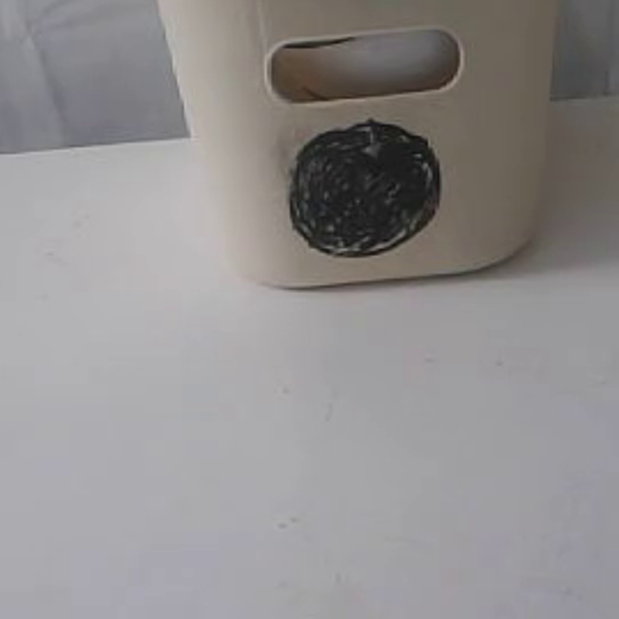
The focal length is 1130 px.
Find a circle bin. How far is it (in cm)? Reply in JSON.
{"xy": [367, 107], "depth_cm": 46.6}
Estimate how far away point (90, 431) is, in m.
0.452
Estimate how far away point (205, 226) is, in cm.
60.4
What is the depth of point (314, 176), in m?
0.487
